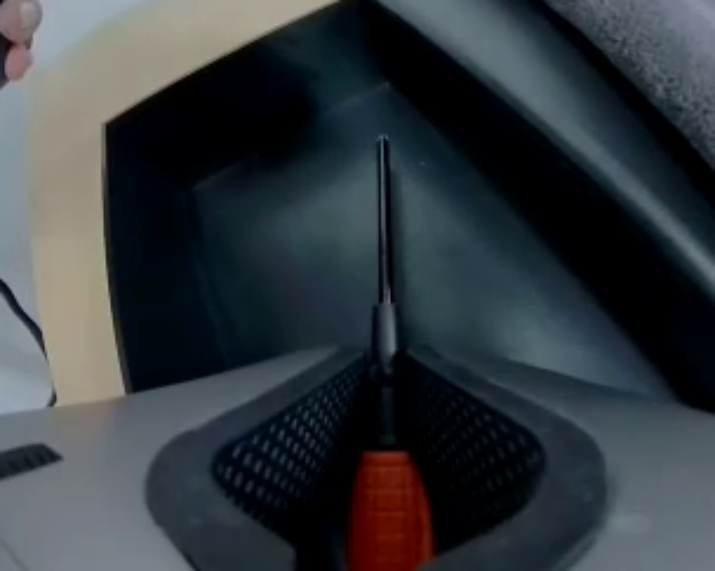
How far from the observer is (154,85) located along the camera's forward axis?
0.217 meters

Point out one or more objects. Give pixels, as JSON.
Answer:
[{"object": "drawer", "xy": [212, 219]}, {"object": "screwdriver", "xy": [386, 536]}]

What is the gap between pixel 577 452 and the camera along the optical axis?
0.062 metres

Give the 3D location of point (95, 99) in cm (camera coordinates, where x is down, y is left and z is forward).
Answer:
(-13.0, 21.6, 22.6)

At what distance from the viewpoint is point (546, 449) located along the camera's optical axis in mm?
64

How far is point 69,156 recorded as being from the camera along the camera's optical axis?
0.209m

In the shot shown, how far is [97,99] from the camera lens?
225 mm

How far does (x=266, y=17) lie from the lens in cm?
22.3

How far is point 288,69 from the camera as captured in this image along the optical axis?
139 millimetres

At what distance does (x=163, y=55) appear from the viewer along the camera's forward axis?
9.03 inches

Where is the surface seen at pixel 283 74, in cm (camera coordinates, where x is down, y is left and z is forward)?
(-9.3, 3.6, 14.1)
